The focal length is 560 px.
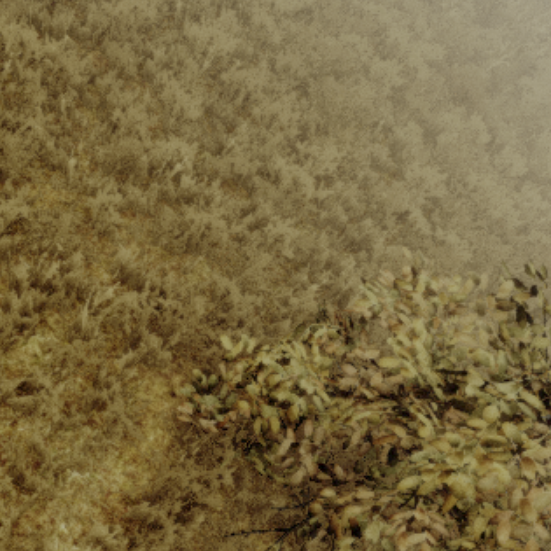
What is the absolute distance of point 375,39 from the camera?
9.11 meters

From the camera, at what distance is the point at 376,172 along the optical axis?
790cm

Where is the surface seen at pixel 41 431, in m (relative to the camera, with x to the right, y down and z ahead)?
(-1.73, 1.15, 3.89)

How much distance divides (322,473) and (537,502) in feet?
5.10

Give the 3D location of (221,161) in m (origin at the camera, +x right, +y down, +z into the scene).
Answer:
(-0.58, -1.15, 5.71)

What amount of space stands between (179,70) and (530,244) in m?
5.27

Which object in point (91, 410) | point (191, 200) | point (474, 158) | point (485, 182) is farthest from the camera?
point (474, 158)

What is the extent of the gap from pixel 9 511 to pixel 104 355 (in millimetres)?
1369

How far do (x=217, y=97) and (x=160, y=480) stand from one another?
179 inches

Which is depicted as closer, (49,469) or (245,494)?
(49,469)

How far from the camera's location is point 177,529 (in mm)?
3816

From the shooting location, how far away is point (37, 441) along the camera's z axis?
12.1 feet

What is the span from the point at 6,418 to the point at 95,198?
2313 mm

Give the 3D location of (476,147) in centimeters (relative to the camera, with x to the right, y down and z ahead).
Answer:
(295, -192, 905)

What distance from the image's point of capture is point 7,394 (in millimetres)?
3705

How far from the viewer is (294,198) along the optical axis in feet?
20.0

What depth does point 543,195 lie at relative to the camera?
30.9 feet

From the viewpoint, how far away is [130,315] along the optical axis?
14.3ft

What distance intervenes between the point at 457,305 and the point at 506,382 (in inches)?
39.3

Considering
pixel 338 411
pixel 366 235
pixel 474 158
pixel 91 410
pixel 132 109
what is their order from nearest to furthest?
pixel 338 411
pixel 91 410
pixel 132 109
pixel 366 235
pixel 474 158

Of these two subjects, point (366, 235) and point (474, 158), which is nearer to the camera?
point (366, 235)

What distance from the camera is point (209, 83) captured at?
7118 mm
